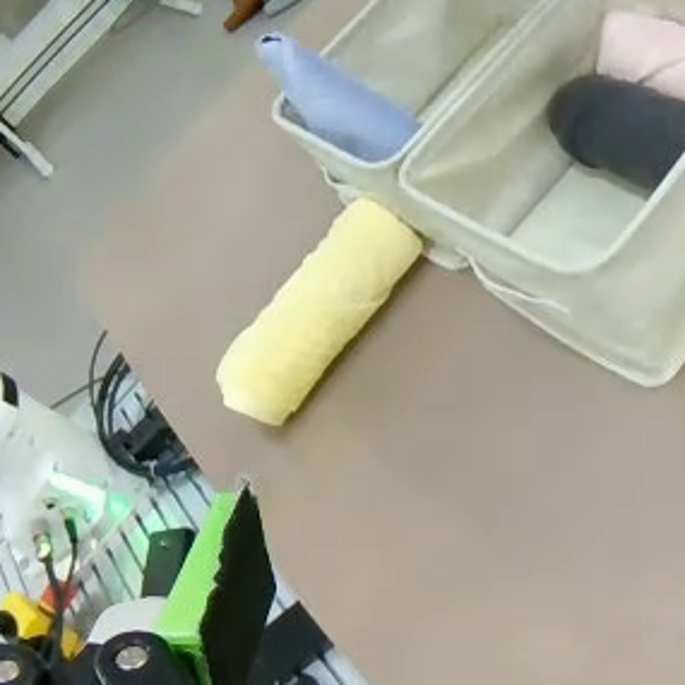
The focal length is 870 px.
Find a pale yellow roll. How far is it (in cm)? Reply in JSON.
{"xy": [344, 282], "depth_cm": 74.3}
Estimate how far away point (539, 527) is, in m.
0.59
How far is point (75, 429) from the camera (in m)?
1.04
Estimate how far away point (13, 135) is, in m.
3.66
